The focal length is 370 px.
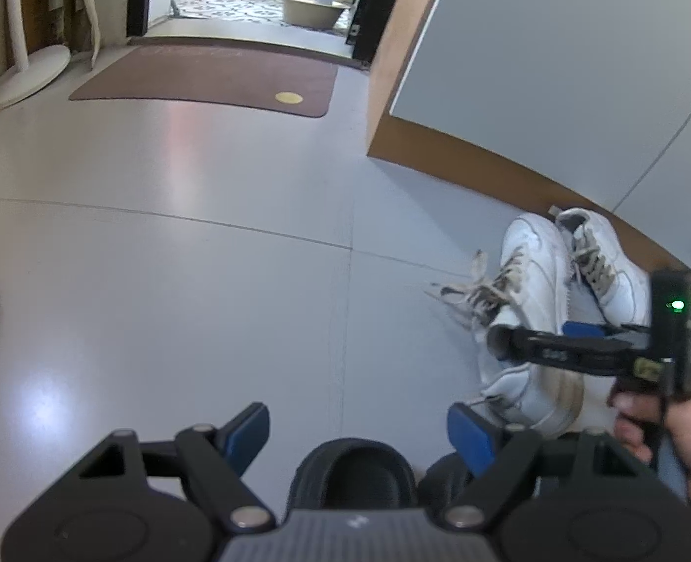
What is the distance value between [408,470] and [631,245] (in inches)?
30.52

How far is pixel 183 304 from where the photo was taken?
1.148 feet

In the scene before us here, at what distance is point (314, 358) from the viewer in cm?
35.1

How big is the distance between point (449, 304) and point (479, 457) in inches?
13.89

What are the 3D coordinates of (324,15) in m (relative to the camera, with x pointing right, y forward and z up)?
(-0.091, 1.134, 1.033)

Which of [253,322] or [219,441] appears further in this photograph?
[253,322]

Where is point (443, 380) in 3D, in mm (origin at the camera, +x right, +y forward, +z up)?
(106, 373, -106)

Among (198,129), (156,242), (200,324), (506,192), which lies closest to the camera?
(200,324)

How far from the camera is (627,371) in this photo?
203 millimetres

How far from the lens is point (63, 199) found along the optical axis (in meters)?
0.392

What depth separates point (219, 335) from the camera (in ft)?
1.117

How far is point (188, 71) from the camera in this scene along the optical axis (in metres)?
0.683

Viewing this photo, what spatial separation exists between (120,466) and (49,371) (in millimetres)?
302

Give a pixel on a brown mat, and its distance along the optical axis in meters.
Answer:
[207, 81], 0.663 meters

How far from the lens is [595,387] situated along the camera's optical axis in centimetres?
42.7

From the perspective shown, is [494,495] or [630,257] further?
[630,257]

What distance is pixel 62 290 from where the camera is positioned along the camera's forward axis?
31.8 centimetres

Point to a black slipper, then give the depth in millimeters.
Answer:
(356, 473), 243 millimeters

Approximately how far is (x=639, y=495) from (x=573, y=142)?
0.627 metres
